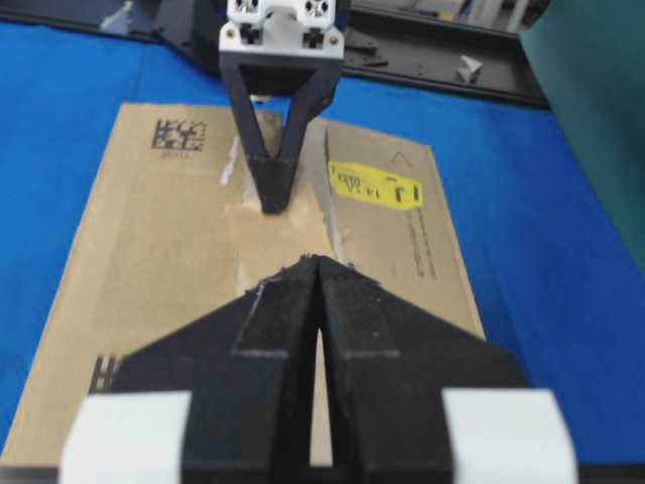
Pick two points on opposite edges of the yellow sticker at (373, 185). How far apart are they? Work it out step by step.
Actual size ≈ 6.1 cm
Edges: (329, 174), (422, 199)
Size in the image = √((422 - 329)² + (199 - 174)²) = 96 px
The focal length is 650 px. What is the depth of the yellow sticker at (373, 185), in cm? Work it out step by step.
Depth = focal length · actual size / size in the image = 650 · 6.1 / 96 = 41.3 cm
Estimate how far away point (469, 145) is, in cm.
67.9
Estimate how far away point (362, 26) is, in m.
0.840
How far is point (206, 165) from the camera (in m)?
0.383
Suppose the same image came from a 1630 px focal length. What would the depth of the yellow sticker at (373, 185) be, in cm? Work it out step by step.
Depth = focal length · actual size / size in the image = 1630 · 6.1 / 96 = 103.6 cm
